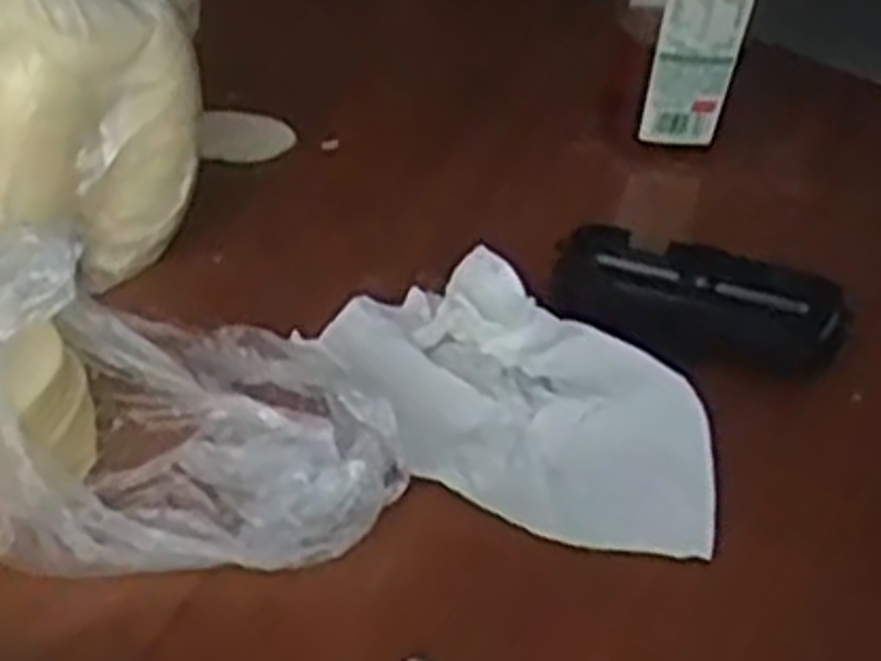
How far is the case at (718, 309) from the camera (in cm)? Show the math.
Edge pixels: (552, 269), (843, 346)
Real span ≈ 12.1 cm
Span in pixels = √((843 - 552)² + (346 - 269)²) = 301 px
Focal length ≈ 1340 px
Depth = focal length · real span / span in pixels = 1340 · 12.1 / 301 = 53.9 cm
